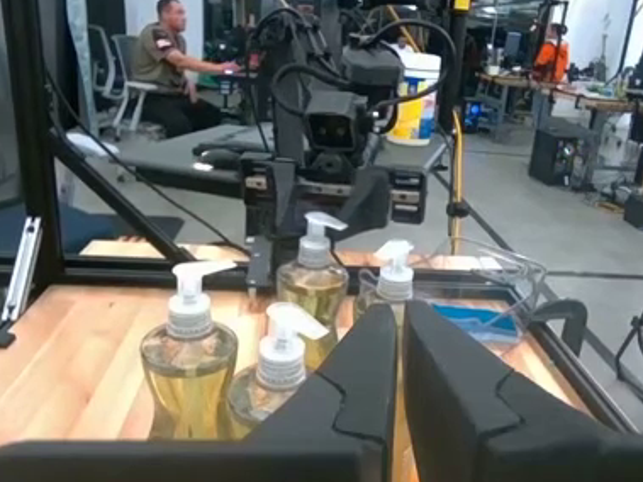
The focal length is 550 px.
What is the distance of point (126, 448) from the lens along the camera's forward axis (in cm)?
3.6

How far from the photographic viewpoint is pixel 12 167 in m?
2.020

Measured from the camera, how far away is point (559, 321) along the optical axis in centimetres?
81.8

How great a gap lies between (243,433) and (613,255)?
12.292ft

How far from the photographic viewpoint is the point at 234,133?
1.522 metres

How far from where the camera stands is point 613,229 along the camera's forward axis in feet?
13.099

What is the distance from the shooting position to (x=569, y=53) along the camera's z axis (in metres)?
5.560

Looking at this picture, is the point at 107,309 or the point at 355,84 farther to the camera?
the point at 107,309

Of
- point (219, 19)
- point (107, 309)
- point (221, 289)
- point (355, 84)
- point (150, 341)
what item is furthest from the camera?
point (219, 19)

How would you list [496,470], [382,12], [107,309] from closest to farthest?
[496,470], [107,309], [382,12]

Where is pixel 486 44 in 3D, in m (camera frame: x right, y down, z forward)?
(1.835, -2.179, 5.980)

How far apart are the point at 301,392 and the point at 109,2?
6.510 metres

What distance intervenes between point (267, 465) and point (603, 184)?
5.581 m

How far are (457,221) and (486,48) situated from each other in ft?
17.118

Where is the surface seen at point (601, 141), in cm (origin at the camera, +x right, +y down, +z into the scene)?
(264.8, -93.7, 503.4)

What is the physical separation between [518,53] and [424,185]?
605.4 cm

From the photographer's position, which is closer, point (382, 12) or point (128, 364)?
point (128, 364)

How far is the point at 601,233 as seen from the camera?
389.6 centimetres

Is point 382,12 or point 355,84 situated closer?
point 355,84

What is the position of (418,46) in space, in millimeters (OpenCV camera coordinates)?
(254, -507, 1415)

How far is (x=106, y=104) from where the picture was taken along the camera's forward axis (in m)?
5.527

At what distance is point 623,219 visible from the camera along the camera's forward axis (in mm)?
4225

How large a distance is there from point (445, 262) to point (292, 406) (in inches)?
38.64
